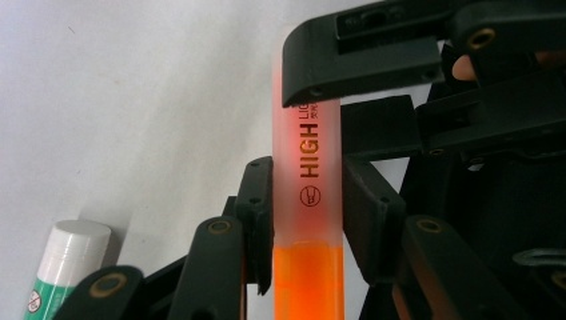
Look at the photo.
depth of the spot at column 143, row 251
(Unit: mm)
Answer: The spot at column 143, row 251 sits about 165 millimeters away.
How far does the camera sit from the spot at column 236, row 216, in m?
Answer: I'd estimate 0.069 meters.
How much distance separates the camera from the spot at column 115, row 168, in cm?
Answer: I'd estimate 16.3 centimeters.
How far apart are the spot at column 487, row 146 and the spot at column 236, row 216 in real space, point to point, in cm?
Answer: Approximately 9.6 centimeters.
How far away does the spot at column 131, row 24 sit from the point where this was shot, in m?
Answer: The depth is 0.165 meters.
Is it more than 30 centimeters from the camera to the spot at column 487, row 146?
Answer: no
